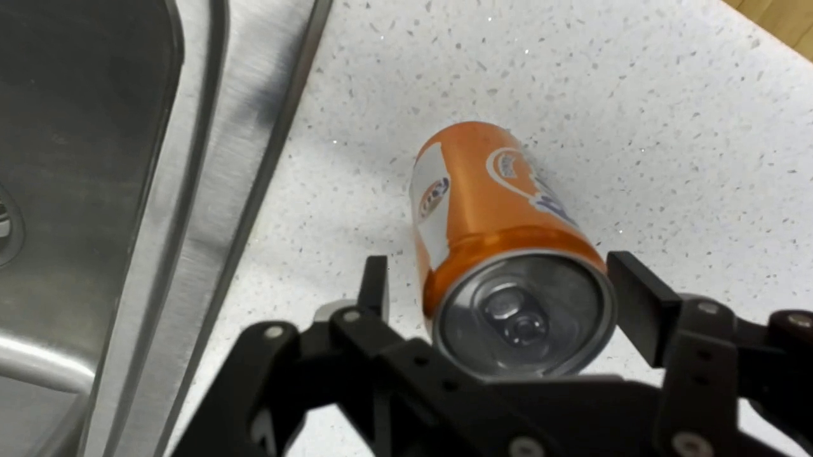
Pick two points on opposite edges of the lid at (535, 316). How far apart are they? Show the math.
Real size ≈ 5.6 cm
Edge pixels: (437, 316), (615, 316)
Size in the image = 615 - 437 = 178 px
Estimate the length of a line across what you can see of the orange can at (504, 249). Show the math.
Real size ≈ 5.2 cm
Edge pixels: (417, 259), (587, 240)
Size in the image = √((587 - 417)² + (259 - 240)²) = 171 px
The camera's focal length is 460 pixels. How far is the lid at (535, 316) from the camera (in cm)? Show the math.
Distance from the camera = focal length · real size / size in the image = 460 · 5.6 / 178 = 14.5 cm
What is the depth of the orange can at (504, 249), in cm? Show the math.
Distance from the camera = focal length · real size / size in the image = 460 · 5.2 / 171 = 14.0 cm
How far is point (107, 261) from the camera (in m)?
0.391
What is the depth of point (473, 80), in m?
0.200
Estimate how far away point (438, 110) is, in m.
0.206
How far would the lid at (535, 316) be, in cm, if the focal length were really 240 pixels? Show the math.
Distance from the camera = focal length · real size / size in the image = 240 · 5.6 / 178 = 7.6 cm
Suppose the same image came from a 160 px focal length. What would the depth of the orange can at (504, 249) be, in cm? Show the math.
Distance from the camera = focal length · real size / size in the image = 160 · 5.2 / 171 = 4.9 cm
